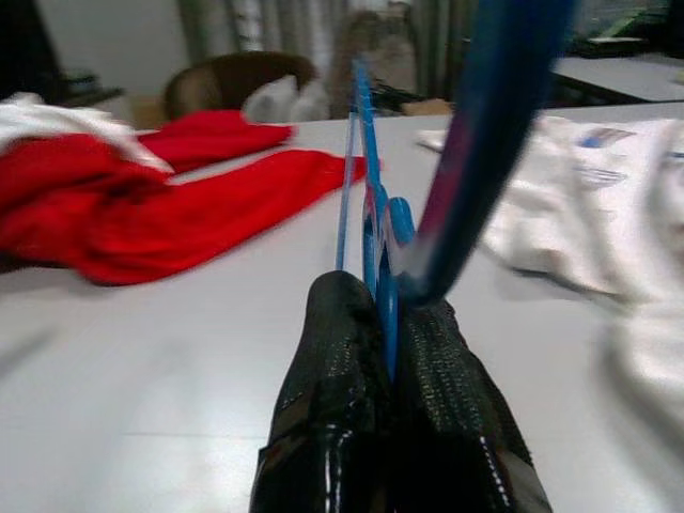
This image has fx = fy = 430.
How much distance separates the camera from the surface at (230, 413)?
8.5 inches
Which has the lower depth value, the surface at (601, 208) or the surface at (339, 288)?
the surface at (339, 288)
what is distance of the surface at (28, 214) to the camera
12.6 inches
Given the surface at (169, 373) and the surface at (649, 420), return the one closer to the camera.
the surface at (649, 420)
dist the surface at (339, 288) to the surface at (156, 388)?
7.6 inches
Please report the distance between the lens and the surface at (156, 388).
9.2 inches
Estimate the true distance between the surface at (649, 420) and the surface at (601, 208).
6.4 inches
